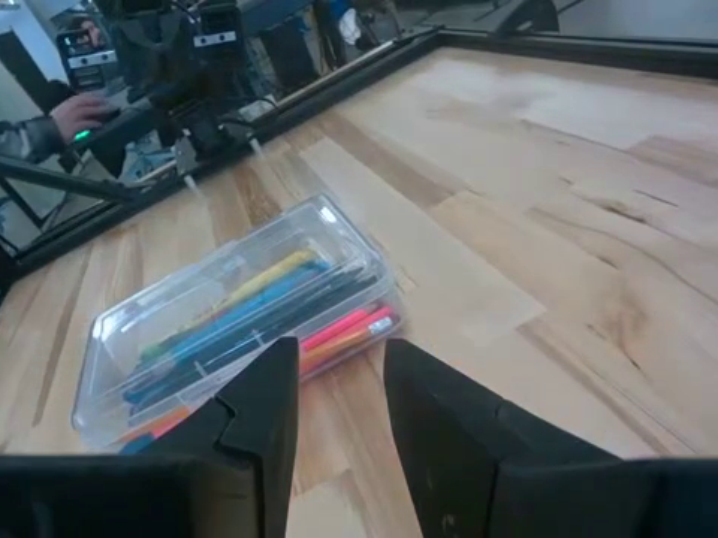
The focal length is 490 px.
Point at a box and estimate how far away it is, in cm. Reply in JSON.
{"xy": [296, 281], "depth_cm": 34.2}
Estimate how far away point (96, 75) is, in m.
0.495
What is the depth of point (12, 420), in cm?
41.2
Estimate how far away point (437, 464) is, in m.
0.076
